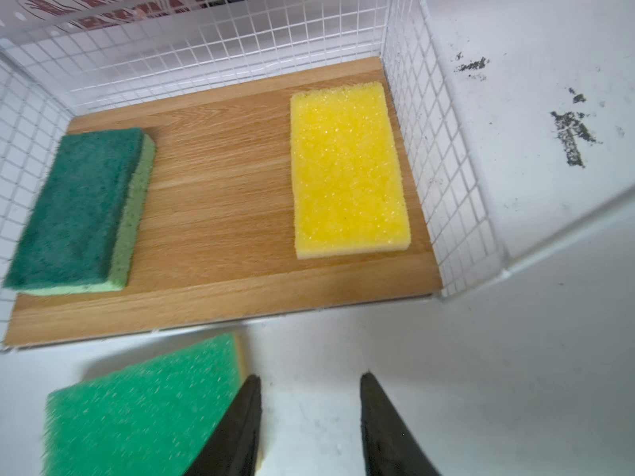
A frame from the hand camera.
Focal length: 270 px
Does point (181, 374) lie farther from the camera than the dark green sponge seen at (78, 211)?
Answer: no
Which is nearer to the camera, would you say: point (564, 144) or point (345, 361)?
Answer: point (345, 361)
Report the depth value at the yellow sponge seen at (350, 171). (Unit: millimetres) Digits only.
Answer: 172
